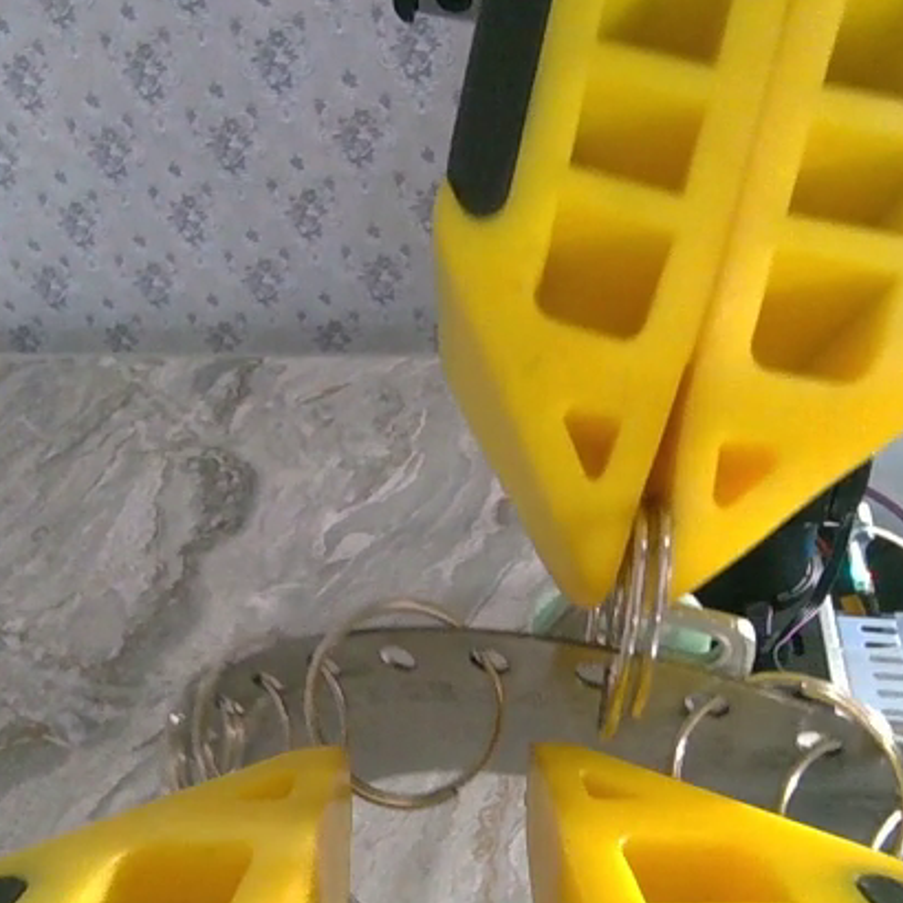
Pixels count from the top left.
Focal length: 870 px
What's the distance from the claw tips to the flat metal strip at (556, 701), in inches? 0.8in
